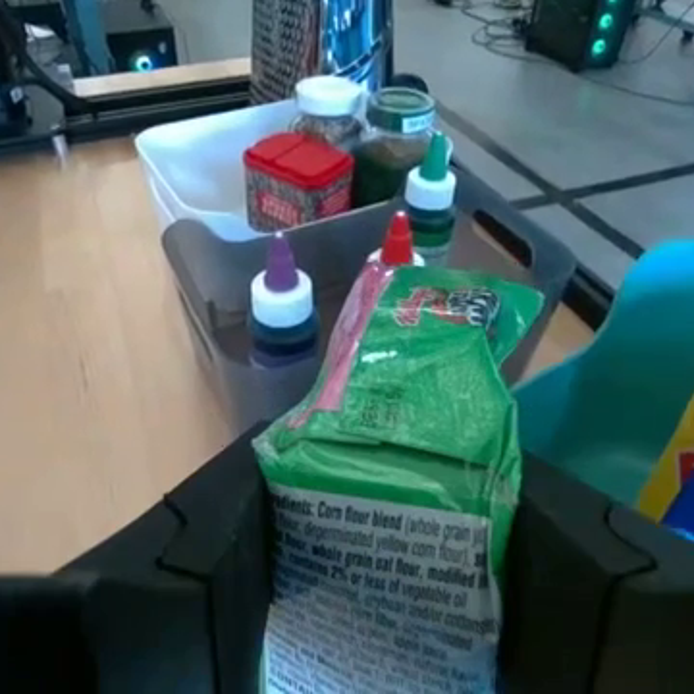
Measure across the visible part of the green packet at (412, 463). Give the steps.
Real size: about 3.6 cm
Endpoints: (254, 446), (519, 476)
Apparent size = sqrt((519 - 254)^2 + (476 - 446)^2) = 267 px
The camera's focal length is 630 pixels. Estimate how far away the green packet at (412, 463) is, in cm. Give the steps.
Depth = focal length * real size / apparent size = 630 * 3.6 / 267 = 8.5 cm
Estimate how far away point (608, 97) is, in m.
2.980
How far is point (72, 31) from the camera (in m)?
1.993
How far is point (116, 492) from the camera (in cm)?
31.5
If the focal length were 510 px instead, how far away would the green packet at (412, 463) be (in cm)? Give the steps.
Depth = focal length * real size / apparent size = 510 * 3.6 / 267 = 6.9 cm
